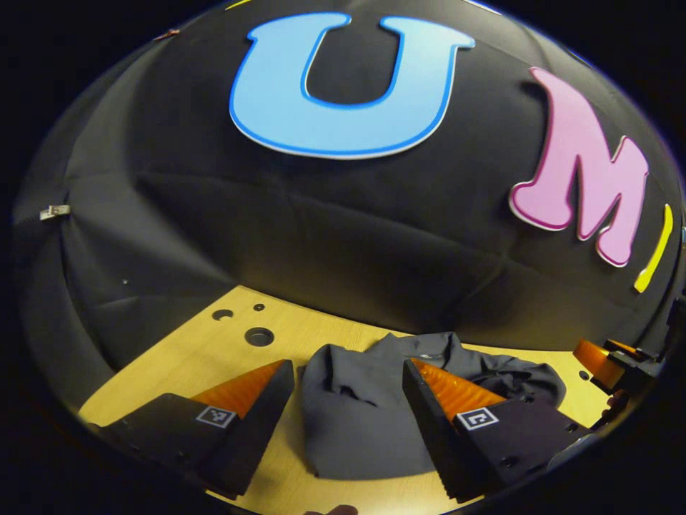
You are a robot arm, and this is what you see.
Input: Work out how far the spot at (226, 241) is from the camera's viewpoint. [centimetres]
Output: 39.2 cm
Input: Judging by depth only, is the spot at (370, 138) nearer to the viewer than the spot at (507, 309)? Answer yes or no.
Output: Yes
Input: What depth would a depth sensor at the camera report for the spot at (366, 385), in centimetres?
Output: 28.8 cm
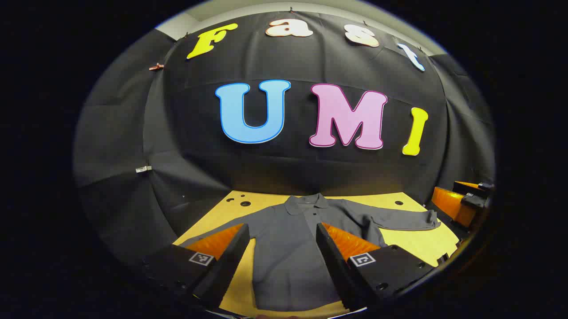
Input: Work out how far the spot at (337, 157) is from the camera's viewpoint. [centimetres]
Output: 60.7 cm
Input: Judging by depth only, is the spot at (211, 170) nearer to the viewer than the spot at (362, 211)? Answer yes or no.
Output: No
Input: What depth would a depth sensor at the camera report for the spot at (324, 73), in centimetres?
Output: 46.1 cm
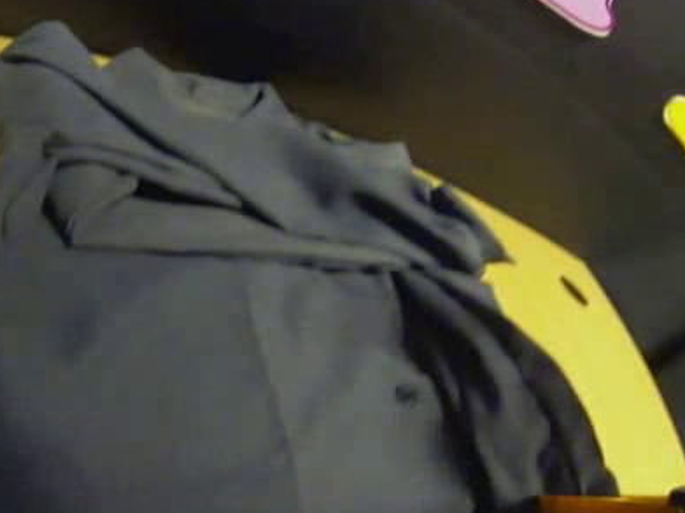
Input: Work out how far the spot at (272, 25) is from the camera's viewpoint. [centimetres]
Output: 55.5 cm
Input: Judging by depth only, is the spot at (326, 118) nearer to the viewer than the spot at (426, 393)? Answer yes or no.
Output: No
Input: What depth would a depth sensor at the camera report for the spot at (486, 316), in centimetres?
Output: 39.7 cm
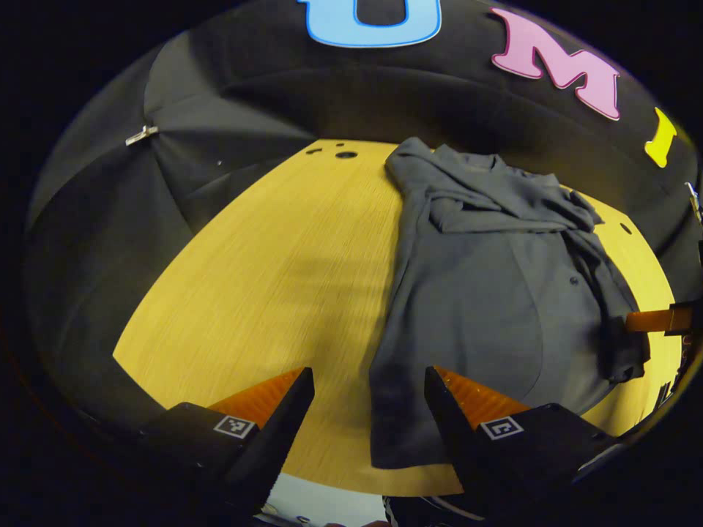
Input: Work out how far the spot at (519, 321) is from the camera's viewpoint. [centimetres]
Output: 19.1 cm
Input: Judging by depth only, is the spot at (519, 384) nearer to the viewer than the spot at (183, 320)? Answer yes or no.
Output: Yes
Input: What depth would a depth sensor at the camera report for the spot at (200, 162), in centimetres?
Output: 52.7 cm
